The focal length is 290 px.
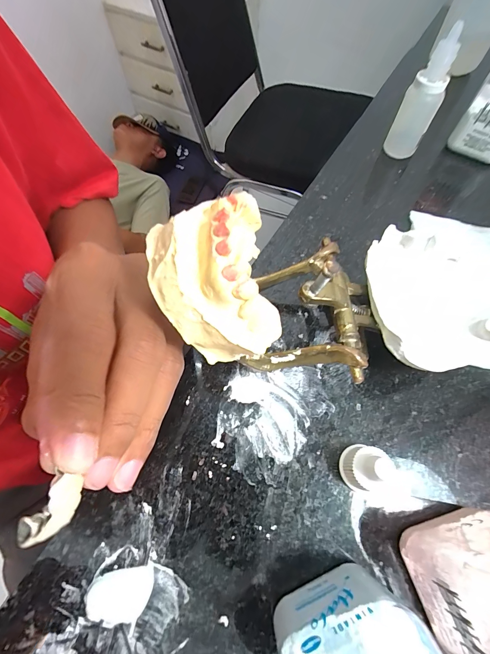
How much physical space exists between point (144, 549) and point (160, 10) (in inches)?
34.31

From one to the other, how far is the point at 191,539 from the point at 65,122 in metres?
0.315

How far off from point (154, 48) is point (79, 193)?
1.258 meters

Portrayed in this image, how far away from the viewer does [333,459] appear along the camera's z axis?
0.135 metres

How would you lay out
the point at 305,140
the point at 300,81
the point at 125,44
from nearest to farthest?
1. the point at 300,81
2. the point at 305,140
3. the point at 125,44

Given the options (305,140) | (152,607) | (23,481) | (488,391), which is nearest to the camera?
(152,607)

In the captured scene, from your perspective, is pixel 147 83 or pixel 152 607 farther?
pixel 147 83

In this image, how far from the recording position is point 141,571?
118 mm

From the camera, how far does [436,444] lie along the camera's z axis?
138 mm

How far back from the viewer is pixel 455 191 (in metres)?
0.244

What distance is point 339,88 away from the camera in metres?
0.827

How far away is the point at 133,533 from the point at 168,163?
1.551 m

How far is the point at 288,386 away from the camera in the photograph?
0.151 metres

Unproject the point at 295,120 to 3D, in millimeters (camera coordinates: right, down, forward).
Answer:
(173, -703, 978)

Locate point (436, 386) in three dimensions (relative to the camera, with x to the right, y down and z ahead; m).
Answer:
(0.100, 0.031, 0.149)

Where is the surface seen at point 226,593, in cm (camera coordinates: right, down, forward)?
(-0.7, 10.6, 11.5)

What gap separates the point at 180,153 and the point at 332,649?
5.435 ft

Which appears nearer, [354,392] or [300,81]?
[354,392]

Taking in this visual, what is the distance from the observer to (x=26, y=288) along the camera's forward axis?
0.231 meters

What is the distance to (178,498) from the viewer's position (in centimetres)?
12.9

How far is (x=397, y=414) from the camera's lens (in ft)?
0.473

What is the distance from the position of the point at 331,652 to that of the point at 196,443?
0.273 feet

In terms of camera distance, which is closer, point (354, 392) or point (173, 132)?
point (354, 392)
